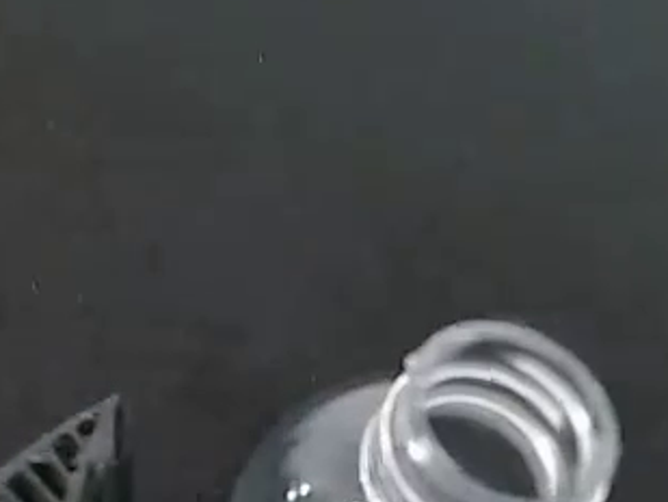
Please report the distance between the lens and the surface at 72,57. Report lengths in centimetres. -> about 25.3 cm
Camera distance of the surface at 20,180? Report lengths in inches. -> about 8.9 in
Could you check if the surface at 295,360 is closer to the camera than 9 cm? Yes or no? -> no
